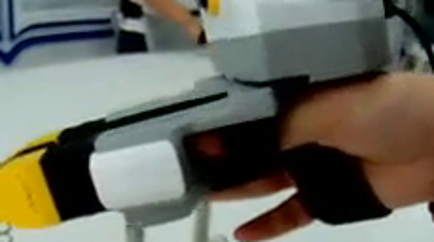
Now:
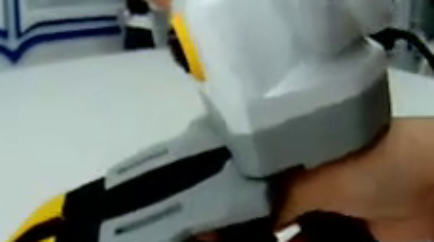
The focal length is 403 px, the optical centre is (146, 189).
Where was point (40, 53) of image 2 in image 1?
[33, 56]
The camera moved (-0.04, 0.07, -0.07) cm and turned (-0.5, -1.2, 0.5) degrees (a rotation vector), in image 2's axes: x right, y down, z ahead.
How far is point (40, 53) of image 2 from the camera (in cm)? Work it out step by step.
In image 1: (33, 56)
Lens distortion: too large to triangulate
Estimated depth: about 233.4 cm
